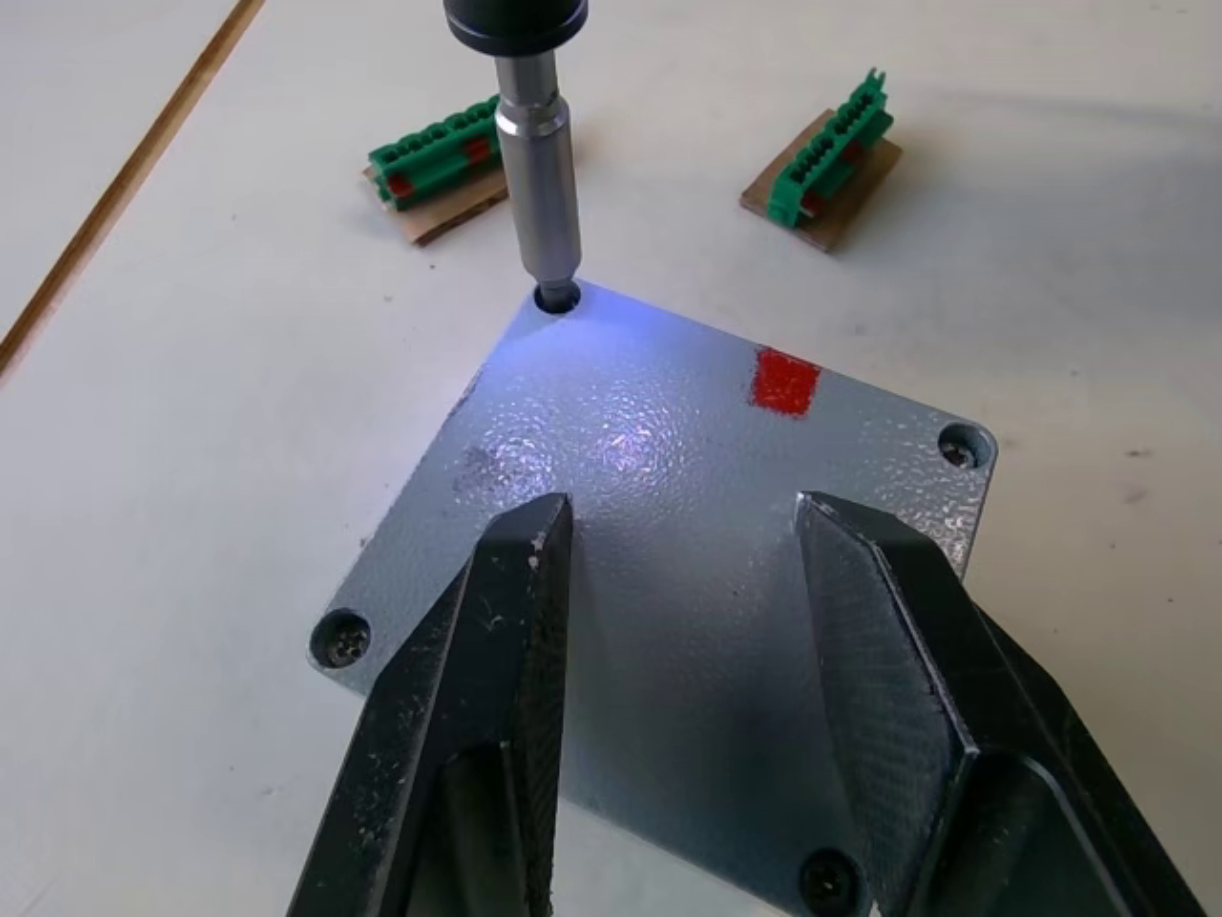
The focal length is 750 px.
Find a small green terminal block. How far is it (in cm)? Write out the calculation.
Pixel: (833, 153)
Edges: (816, 136), (854, 168)
Apparent size = √((854 − 816)² + (168 − 136)²) = 50 px
Real size ≈ 1.3 cm
Depth = focal length × real size / apparent size = 750 × 1.3 / 50 = 19.5 cm
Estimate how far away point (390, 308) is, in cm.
18.1
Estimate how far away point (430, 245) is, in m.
0.19
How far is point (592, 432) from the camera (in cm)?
10.8
